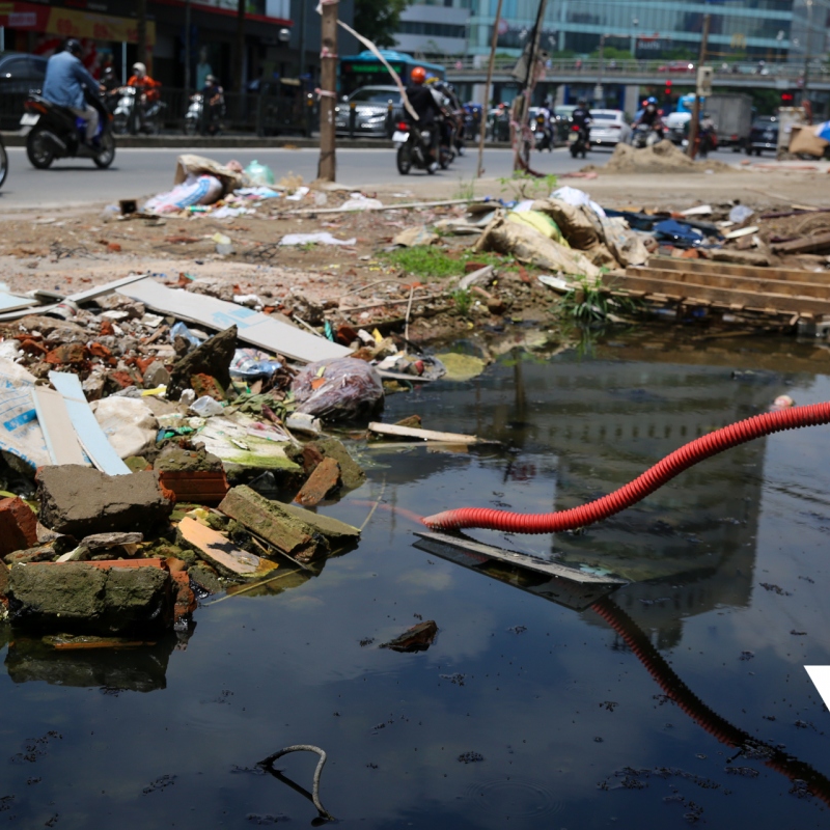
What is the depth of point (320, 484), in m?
4.664
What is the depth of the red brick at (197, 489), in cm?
433.2
